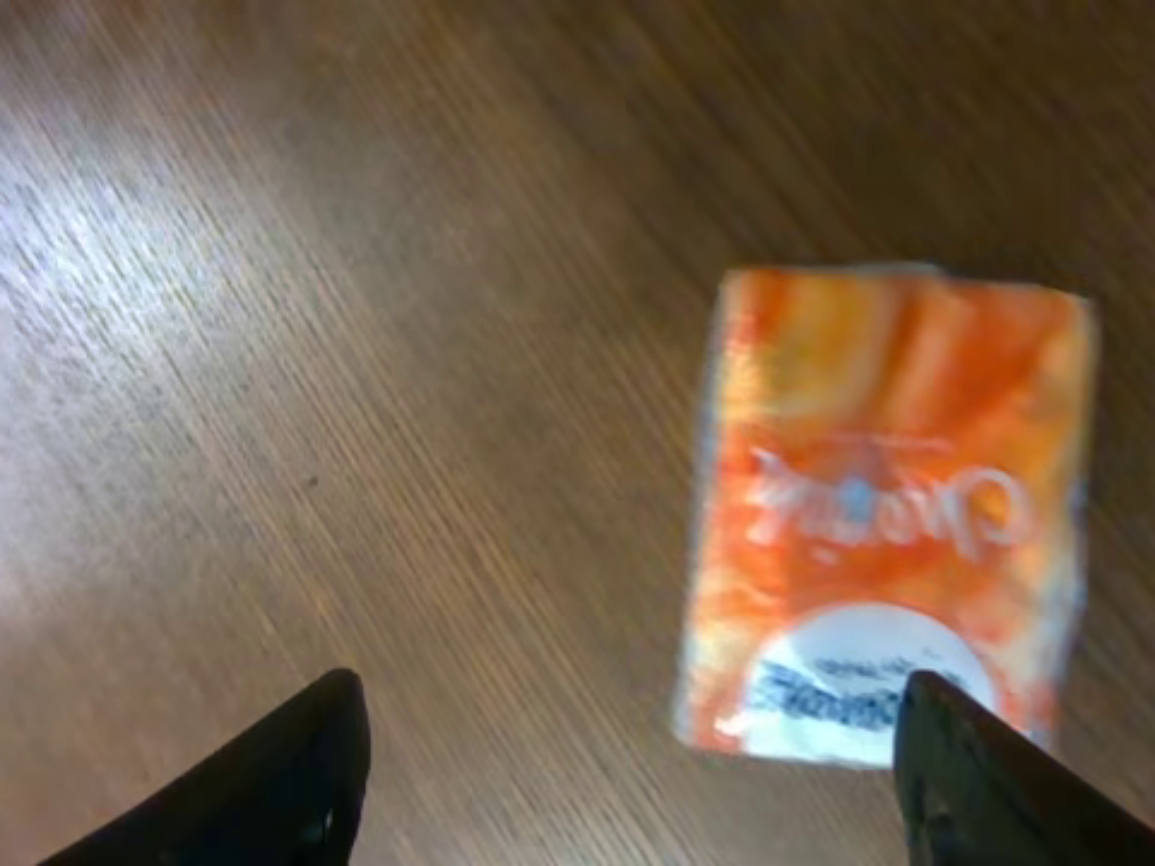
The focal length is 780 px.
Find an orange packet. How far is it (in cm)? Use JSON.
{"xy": [891, 561], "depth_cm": 11.6}
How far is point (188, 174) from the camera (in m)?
0.16
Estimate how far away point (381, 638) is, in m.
0.15
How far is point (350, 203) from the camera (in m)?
0.15
